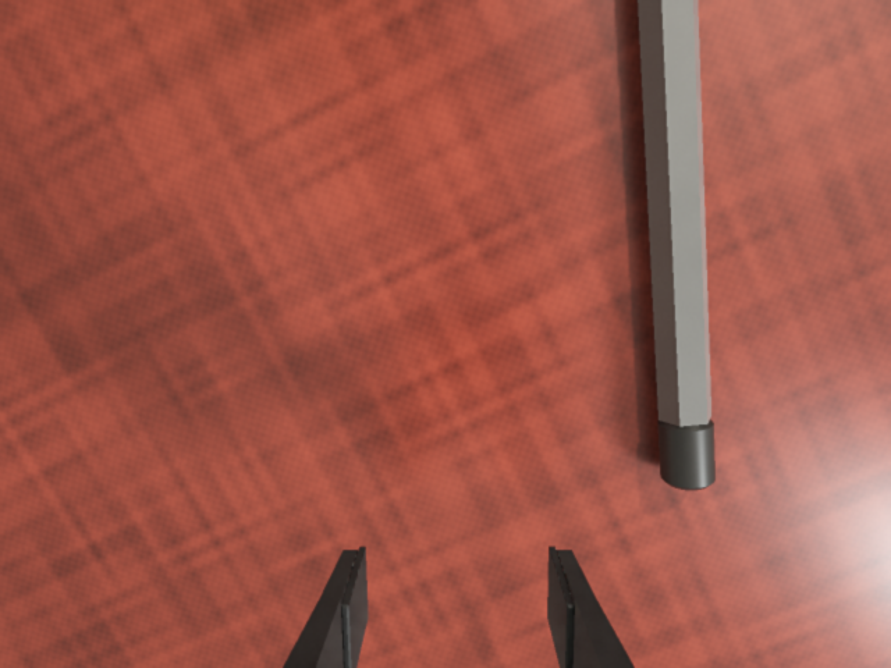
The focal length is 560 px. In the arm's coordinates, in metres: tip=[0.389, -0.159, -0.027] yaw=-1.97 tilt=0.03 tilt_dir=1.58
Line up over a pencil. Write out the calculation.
Pencil: pixel (677, 240)
Going straight down, the gripper lands at: (460, 508)
Gap right in the image ≈ 0.040 m
Gap up in the image ≈ 0.059 m
Image right, in the arm's axes = (cos(yaw), sin(yaw)) = (cos(-1.97), sin(-1.97)) = (-0.389, -0.921)
Image up, in the arm's axes = (-sin(yaw), cos(yaw)) = (0.921, -0.389)
Move = gap right × image right + gap up × image up = 0.040 × (-0.389, -0.921) + 0.059 × (0.921, -0.389) = (0.039, -0.060) m
Goal = tip + move = (0.389, -0.159) + (0.039, -0.060) = (0.428, -0.219) m
Length of the move = √(0.039² + (-0.060)²) = 0.072 m
Lined up before the move (within 0.02 m)? 0.072 ≥ 0.02, so no
